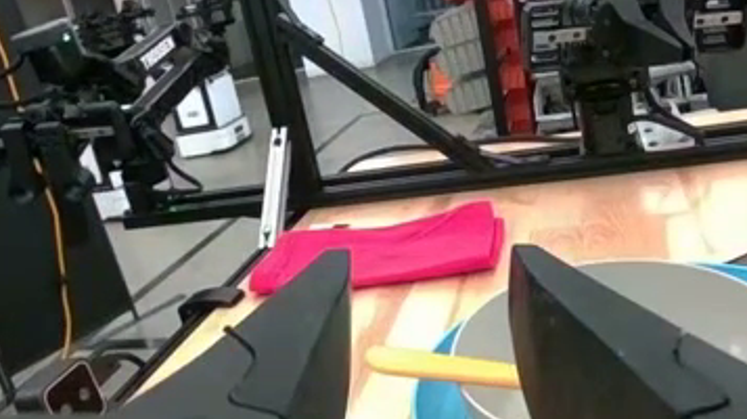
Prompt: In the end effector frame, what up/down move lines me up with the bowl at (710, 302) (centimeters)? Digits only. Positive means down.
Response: +14.9

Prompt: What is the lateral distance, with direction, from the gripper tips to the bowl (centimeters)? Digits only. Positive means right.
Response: +18.0

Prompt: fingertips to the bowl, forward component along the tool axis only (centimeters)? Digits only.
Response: 22.4

